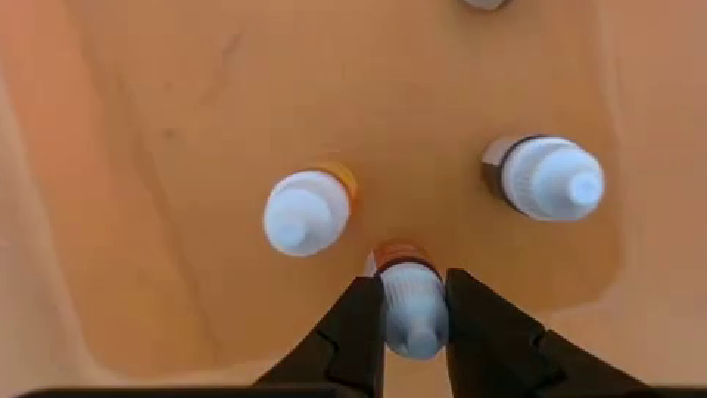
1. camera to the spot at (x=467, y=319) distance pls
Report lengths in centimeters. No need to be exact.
8 cm
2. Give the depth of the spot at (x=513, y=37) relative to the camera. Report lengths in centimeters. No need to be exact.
12 cm
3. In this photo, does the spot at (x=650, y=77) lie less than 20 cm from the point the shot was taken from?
yes
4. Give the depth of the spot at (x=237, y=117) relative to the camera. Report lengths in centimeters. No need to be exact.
13 cm
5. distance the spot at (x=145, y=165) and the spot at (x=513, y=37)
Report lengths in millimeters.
106 mm
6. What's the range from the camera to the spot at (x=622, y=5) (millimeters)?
119 mm
